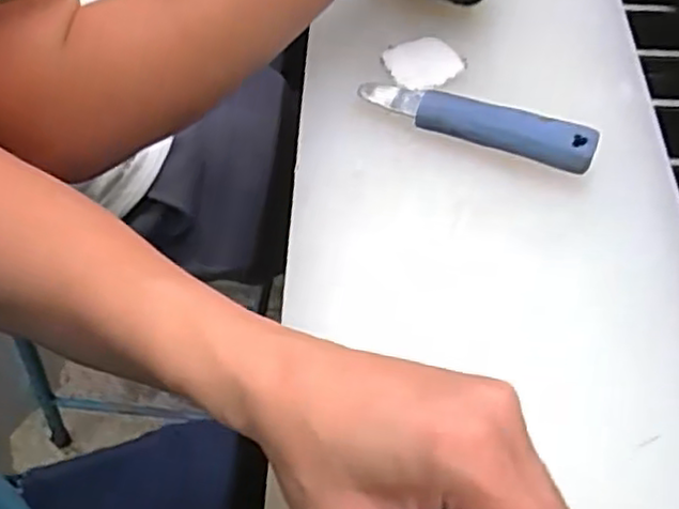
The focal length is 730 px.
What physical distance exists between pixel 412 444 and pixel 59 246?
0.636ft

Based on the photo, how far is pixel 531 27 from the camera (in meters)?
0.588

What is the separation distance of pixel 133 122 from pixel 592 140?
0.926 ft

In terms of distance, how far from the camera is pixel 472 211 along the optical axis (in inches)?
18.27

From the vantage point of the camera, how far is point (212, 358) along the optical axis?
0.293 metres

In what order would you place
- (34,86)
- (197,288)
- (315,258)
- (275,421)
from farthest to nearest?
(315,258) → (34,86) → (197,288) → (275,421)

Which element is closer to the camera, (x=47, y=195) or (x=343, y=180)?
(x=47, y=195)

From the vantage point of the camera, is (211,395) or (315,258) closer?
(211,395)

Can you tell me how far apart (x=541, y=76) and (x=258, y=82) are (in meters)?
0.278

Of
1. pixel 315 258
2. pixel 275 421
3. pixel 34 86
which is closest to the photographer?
pixel 275 421

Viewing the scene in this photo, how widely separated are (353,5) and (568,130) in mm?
200

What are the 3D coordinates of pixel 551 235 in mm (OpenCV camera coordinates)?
(130, -11, 449)

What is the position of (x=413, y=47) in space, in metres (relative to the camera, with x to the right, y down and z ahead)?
(0.053, -0.148, 0.525)

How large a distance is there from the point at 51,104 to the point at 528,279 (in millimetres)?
298

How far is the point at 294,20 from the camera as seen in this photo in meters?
0.445

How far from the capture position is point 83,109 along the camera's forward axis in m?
0.422

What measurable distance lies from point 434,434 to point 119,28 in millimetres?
296

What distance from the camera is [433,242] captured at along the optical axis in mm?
460

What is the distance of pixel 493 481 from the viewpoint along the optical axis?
0.761 ft

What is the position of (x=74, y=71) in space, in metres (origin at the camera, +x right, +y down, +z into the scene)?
(-0.149, -0.103, 0.410)

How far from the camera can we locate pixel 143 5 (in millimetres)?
411

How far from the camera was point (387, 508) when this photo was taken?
251mm

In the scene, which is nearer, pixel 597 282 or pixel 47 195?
pixel 47 195
